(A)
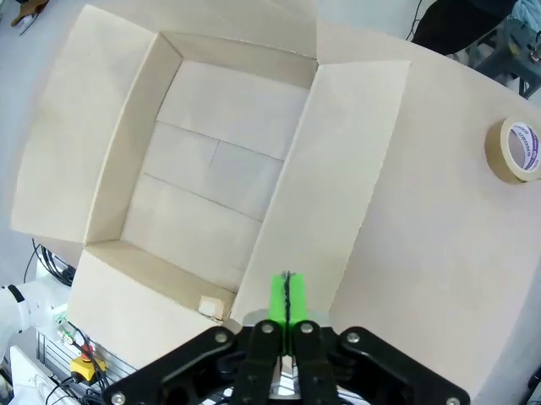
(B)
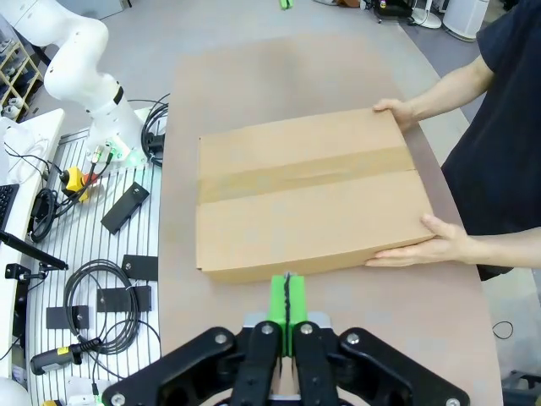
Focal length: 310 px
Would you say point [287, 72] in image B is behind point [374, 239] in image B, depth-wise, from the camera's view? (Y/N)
Y

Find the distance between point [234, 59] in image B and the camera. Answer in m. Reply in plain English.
Depth: 0.78 m.

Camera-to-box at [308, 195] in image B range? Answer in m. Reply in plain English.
Its depth is about 0.45 m.

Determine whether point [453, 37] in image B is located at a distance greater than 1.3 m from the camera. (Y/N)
Y

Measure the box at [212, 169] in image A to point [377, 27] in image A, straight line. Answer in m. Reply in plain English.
1.34 m

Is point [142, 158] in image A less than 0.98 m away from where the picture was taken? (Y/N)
Y

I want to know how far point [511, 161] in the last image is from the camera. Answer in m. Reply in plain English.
Depth: 0.42 m.

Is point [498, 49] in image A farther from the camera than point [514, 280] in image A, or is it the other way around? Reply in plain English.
Point [498, 49] in image A, it's more distant.

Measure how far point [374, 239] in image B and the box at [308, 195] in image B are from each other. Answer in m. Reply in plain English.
Best guess: 0.12 m.

